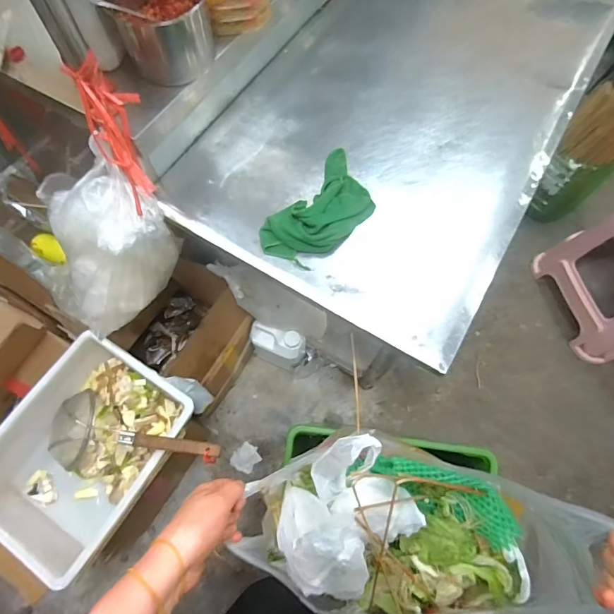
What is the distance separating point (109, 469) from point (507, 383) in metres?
1.11

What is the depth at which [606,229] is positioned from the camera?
1.15 m

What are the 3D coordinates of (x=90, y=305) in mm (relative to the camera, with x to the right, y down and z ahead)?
(-399, -3, 740)

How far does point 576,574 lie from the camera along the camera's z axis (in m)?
0.46

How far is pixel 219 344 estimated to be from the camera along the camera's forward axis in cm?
102.2

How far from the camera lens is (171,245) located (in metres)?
0.75

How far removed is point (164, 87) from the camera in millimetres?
682

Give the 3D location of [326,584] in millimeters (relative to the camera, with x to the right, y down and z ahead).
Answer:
(22, 319, 463)

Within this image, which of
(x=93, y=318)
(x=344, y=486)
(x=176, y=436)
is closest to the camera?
(x=344, y=486)

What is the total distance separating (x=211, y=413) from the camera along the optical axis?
1211mm

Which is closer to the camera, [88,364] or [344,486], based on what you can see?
[344,486]

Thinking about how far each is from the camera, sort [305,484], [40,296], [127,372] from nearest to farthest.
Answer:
[305,484] < [127,372] < [40,296]

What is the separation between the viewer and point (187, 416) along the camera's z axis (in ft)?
2.83

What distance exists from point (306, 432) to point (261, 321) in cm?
37.4

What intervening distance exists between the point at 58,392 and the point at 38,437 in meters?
0.11

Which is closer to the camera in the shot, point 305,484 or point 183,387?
point 305,484

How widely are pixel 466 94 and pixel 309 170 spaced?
0.39 m

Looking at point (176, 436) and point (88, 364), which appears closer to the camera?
point (176, 436)

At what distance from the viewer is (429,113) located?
0.82 meters

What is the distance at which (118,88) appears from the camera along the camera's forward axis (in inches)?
26.76

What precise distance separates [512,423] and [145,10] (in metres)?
1.34

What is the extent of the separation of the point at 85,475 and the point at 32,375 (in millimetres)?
324

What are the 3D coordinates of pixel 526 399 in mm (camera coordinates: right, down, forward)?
(664, 281, 1217)
